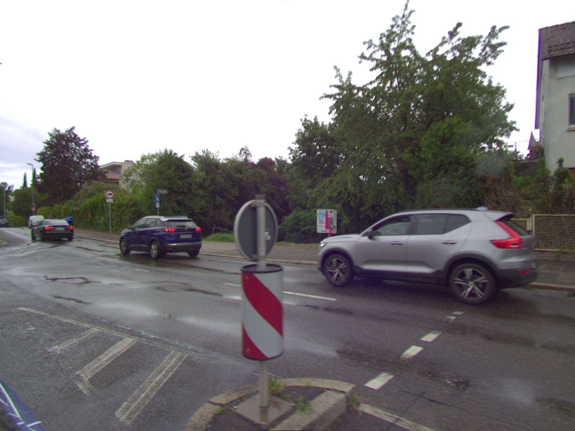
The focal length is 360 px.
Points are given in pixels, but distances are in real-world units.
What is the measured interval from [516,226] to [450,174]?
7119 millimetres

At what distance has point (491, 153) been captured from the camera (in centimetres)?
1148

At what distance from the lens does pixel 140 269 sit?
1095 centimetres

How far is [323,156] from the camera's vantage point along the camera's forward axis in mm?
28222

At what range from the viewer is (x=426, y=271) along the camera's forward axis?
21.4 feet

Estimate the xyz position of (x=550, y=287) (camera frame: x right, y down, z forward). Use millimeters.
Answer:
(4024, 1072, 5465)

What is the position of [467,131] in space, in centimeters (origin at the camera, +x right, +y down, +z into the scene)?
(628, -286, 1245)

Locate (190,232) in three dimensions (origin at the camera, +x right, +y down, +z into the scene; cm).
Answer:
(-353, 62, 1302)

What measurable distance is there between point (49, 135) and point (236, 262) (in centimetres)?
5729

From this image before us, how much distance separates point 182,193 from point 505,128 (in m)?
21.4

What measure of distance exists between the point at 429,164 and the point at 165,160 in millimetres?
19699

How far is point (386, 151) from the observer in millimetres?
16155

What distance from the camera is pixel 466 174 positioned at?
39.5 feet

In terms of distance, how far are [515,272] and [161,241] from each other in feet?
36.3

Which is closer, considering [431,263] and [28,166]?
[431,263]

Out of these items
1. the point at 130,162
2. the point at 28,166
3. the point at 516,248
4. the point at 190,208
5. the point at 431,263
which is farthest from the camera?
the point at 130,162

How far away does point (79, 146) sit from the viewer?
57.7 m

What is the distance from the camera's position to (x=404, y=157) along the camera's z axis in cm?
1545

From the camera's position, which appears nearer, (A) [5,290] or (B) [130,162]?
(A) [5,290]

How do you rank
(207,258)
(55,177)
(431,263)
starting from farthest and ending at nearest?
1. (55,177)
2. (207,258)
3. (431,263)

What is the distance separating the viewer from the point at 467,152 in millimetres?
12365

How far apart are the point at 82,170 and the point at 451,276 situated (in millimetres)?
63000

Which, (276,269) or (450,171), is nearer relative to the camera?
(276,269)
